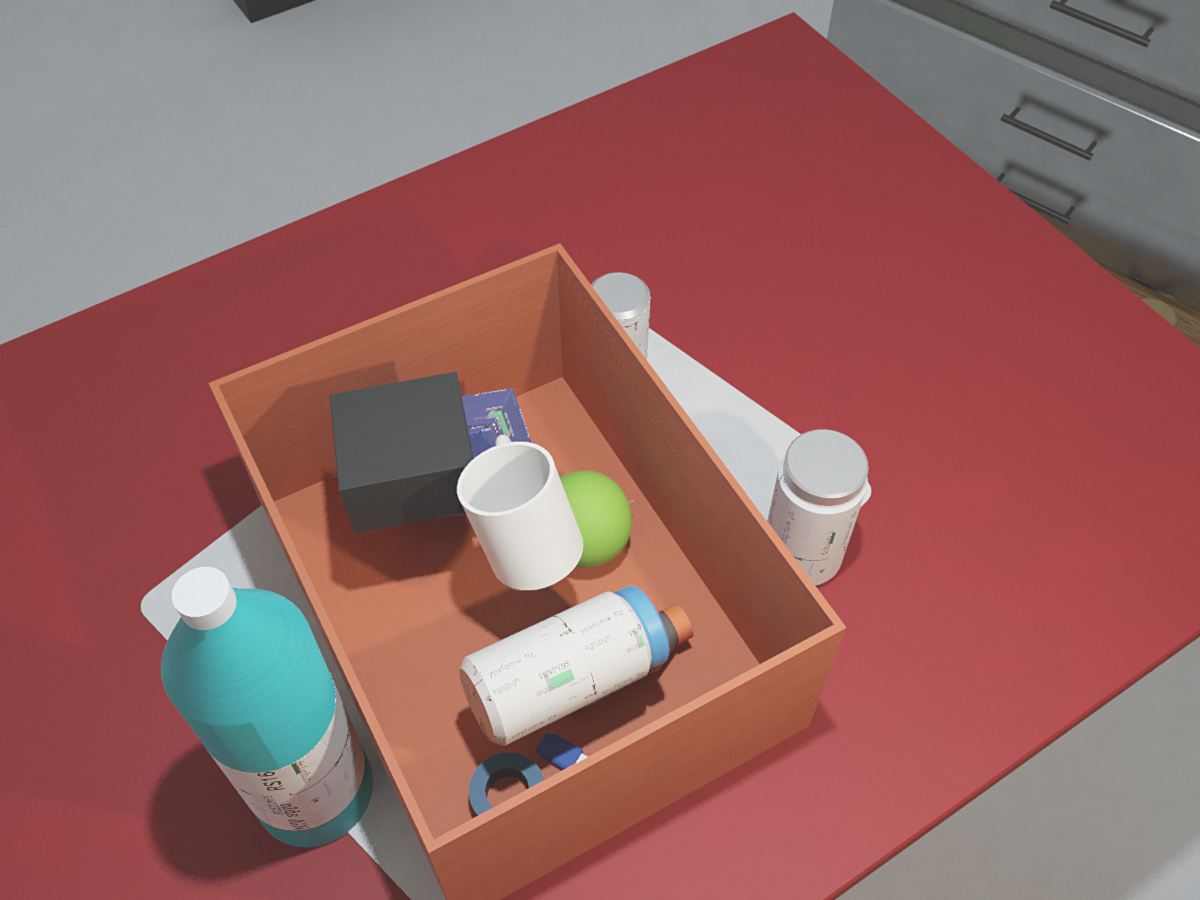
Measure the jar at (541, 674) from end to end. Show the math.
Real span ≈ 14.6 cm
Endpoints: (471, 707), (660, 619)
Apparent span = √((660 − 471)² + (707 − 619)²) = 208 px
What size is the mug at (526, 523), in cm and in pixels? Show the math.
Real span ≈ 10.6 cm
Endpoints: (491, 448), (554, 582)
Apparent span = √((554 − 491)² + (582 − 448)²) = 148 px
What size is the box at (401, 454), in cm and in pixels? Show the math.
Real span ≈ 10.6 cm
Endpoints: (389, 383), (414, 521)
Apparent span = √((414 − 389)² + (521 − 383)²) = 140 px
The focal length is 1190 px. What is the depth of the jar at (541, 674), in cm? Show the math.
Distance from the camera = focal length × real span ÷ apparent span = 1190 × 14.6 ÷ 208 = 83.5 cm
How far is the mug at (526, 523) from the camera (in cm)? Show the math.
Distance from the camera = focal length × real span ÷ apparent span = 1190 × 10.6 ÷ 148 = 85.2 cm
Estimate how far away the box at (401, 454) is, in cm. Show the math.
Distance from the camera = focal length × real span ÷ apparent span = 1190 × 10.6 ÷ 140 = 90.1 cm
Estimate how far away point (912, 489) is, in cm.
105.1
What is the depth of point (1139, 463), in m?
1.067
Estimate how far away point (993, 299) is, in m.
1.179
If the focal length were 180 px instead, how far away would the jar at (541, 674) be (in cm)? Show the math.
Distance from the camera = focal length × real span ÷ apparent span = 180 × 14.6 ÷ 208 = 12.6 cm
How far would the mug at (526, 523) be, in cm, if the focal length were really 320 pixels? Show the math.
Distance from the camera = focal length × real span ÷ apparent span = 320 × 10.6 ÷ 148 = 22.9 cm
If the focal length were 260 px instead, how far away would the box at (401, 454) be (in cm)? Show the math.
Distance from the camera = focal length × real span ÷ apparent span = 260 × 10.6 ÷ 140 = 19.7 cm
